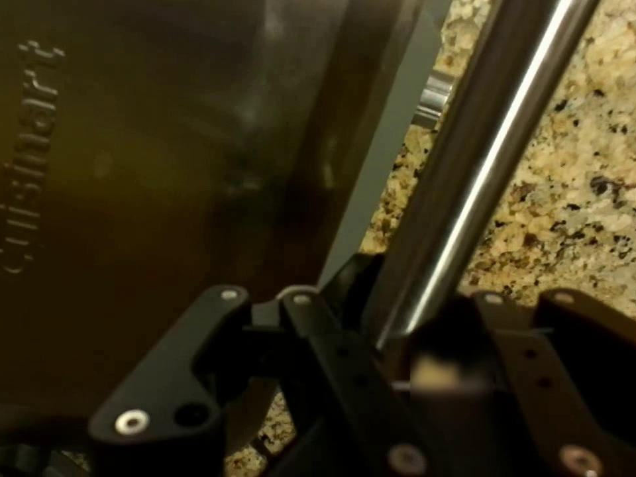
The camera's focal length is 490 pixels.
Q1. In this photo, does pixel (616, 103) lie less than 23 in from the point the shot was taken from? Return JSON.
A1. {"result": true}

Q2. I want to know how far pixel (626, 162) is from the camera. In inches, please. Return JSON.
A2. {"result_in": 13.0}

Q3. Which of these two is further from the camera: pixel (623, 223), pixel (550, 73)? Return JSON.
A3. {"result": "pixel (623, 223)"}

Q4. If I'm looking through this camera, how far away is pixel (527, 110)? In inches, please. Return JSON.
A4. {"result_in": 4.2}

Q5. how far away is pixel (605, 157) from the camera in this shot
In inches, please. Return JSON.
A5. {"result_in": 12.9}

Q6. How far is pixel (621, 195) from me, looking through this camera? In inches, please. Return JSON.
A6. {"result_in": 13.4}

